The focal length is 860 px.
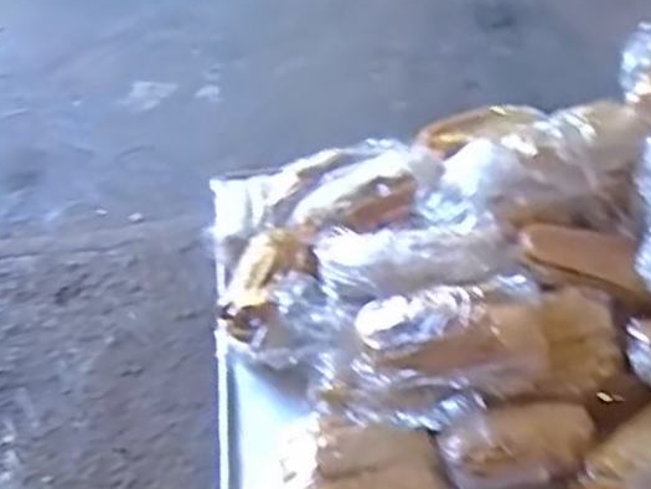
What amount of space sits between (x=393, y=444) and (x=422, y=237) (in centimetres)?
11.0

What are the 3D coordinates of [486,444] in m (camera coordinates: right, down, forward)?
(0.078, 0.097, 0.411)

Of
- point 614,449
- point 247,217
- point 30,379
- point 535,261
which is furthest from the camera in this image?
point 30,379

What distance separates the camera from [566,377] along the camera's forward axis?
0.419 meters

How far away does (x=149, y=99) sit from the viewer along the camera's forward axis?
245.0 cm

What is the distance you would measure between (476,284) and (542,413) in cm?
7.1

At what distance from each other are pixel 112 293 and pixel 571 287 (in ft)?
4.440

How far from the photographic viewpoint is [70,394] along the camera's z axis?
57.96 inches

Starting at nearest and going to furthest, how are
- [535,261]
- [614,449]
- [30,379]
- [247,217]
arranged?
[614,449], [535,261], [247,217], [30,379]

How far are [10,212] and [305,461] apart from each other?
1873mm

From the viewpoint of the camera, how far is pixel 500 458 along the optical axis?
0.411 metres

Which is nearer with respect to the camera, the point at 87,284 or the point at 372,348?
the point at 372,348

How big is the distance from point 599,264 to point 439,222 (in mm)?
86

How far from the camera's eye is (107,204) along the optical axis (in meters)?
2.075

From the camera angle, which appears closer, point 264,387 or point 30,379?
point 264,387

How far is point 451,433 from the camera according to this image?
0.415 meters

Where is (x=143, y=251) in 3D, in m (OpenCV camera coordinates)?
(-0.372, 0.015, 1.760)

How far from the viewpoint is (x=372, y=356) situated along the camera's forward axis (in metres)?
0.434

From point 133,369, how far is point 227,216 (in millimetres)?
1017

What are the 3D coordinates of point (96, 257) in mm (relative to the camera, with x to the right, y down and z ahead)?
(-473, 28, 1776)

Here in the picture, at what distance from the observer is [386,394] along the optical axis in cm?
42.8

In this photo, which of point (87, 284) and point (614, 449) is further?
point (87, 284)

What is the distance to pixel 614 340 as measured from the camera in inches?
16.69
